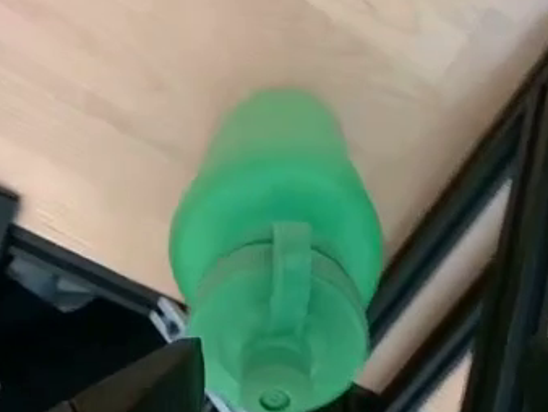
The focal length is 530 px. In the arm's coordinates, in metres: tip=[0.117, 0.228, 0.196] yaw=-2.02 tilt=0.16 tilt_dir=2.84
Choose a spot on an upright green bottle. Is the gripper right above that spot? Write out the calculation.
Upright green bottle: at (273, 250)
Spot straight below the gripper: (349, 294)
Offset right in the image ~ -0.018 m
Offset up in the image ~ 0.012 m
Image right, in the arm's axes = (cos(yaw), sin(yaw)) = (cos(-2.02), sin(-2.02)) = (-0.434, -0.901)
Image up, in the arm's axes = (-sin(yaw), cos(yaw)) = (0.901, -0.434)
Move = offset right * image right + offset up * image up = -0.018 * (-0.434, -0.901) + 0.012 * (0.901, -0.434) = (0.019, 0.011) m
Target = tip + move = (0.117, 0.228) + (0.019, 0.011) = (0.136, 0.239) m
Length of the move = sqrt(0.019**2 + 0.011**2) = 0.022 m
Lined up (within 0.02 m)? 0.022 >= 0.02, so no
